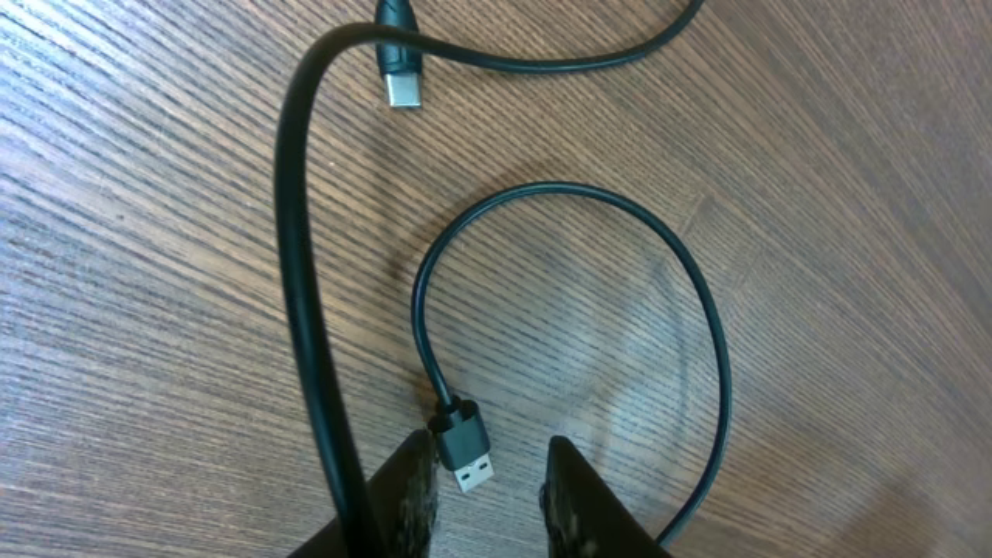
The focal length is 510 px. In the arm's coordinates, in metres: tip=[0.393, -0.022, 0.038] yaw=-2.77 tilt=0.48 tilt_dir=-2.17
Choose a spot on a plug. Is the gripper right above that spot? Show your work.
Plug: at (456, 425)
Where the gripper would land: (424, 372)
Offset right in the image ≈ 0.008 m
Offset up in the image ≈ -0.015 m
Image right, in the arm's axes = (cos(yaw), sin(yaw)) = (cos(-2.77), sin(-2.77)) = (-0.932, -0.363)
Image up, in the arm's axes = (-sin(yaw), cos(yaw)) = (0.363, -0.932)
Move = offset right × image right + offset up × image up = 0.008 × (-0.932, -0.363) + (-0.015) × (0.363, -0.932) = (-0.013, 0.011) m
Goal = tip + move = (0.393, -0.022) + (-0.013, 0.011) = (0.380, -0.011) m
Distance to move = √((-0.013)² + 0.011²) = 0.017 m
Lined up (within 0.02 m)? 0.017 < 0.02, so yes
